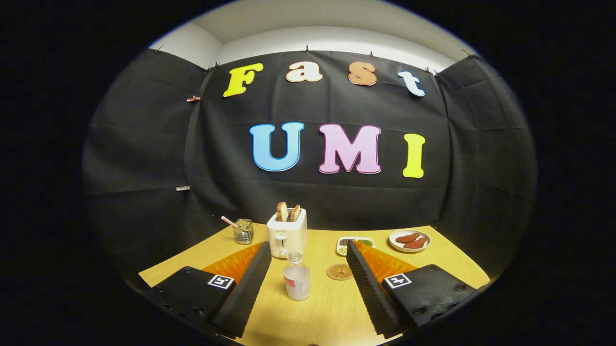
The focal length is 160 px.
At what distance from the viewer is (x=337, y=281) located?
36.9cm

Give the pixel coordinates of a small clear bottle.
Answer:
[296,279]

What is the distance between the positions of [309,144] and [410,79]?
1.017m

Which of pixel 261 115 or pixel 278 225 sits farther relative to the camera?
pixel 261 115

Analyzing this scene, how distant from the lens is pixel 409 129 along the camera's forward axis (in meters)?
0.813

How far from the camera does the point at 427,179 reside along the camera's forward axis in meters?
0.828

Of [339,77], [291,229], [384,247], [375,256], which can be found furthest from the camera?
[339,77]

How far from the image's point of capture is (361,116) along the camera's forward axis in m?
0.824

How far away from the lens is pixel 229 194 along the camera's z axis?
0.863 metres

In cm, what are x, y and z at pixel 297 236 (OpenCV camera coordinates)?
(-4.7, 21.4, 48.5)

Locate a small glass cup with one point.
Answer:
[243, 231]

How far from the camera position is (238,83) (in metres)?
0.841

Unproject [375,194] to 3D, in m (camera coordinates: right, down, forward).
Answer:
(0.358, 0.098, 0.844)

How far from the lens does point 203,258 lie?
1.407ft

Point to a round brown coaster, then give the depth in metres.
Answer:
(340, 271), 0.417 metres

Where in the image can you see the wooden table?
(332,307)

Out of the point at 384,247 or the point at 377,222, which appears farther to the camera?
the point at 377,222

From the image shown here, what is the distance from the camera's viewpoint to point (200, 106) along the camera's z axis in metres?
0.855

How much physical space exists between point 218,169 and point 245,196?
0.265m

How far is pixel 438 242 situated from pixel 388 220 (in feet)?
1.258

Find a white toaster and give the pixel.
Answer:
[287, 234]

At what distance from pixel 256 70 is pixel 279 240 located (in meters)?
1.233
